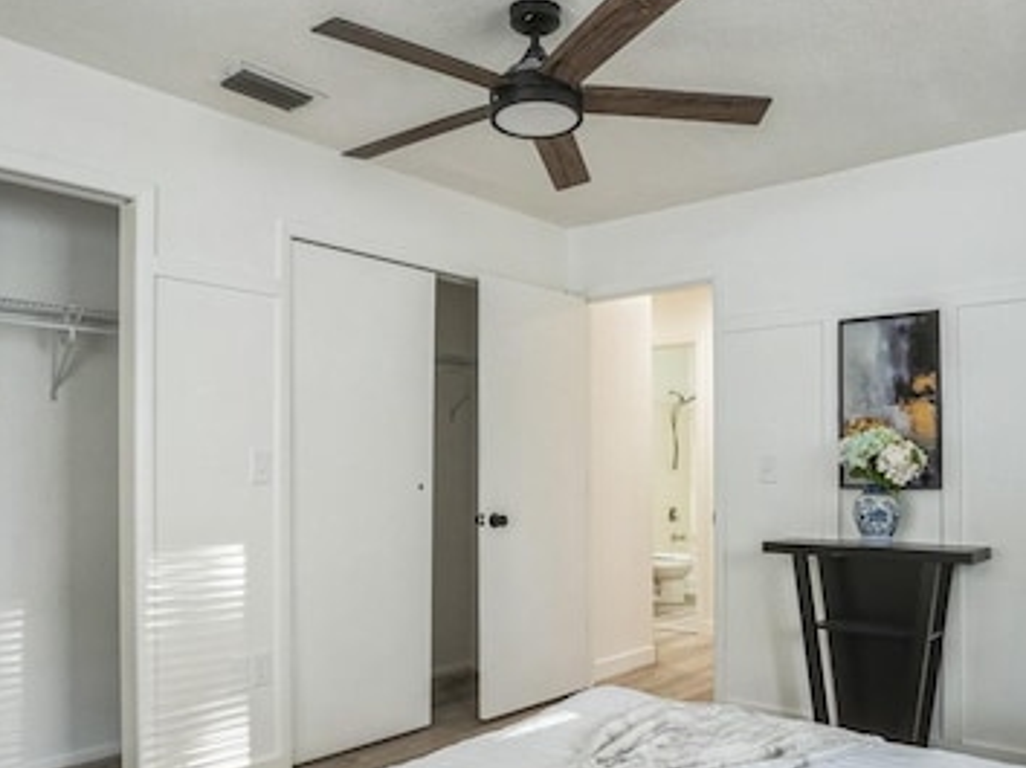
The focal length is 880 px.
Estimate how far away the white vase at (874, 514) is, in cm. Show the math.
Edge pixels: (877, 487), (877, 542)
True span ≈ 23.2 cm
Span in the image = 542 - 487 = 55 px
Depth = focal length × true span / span in the image = 880 × 23.2 / 55 = 371.2 cm
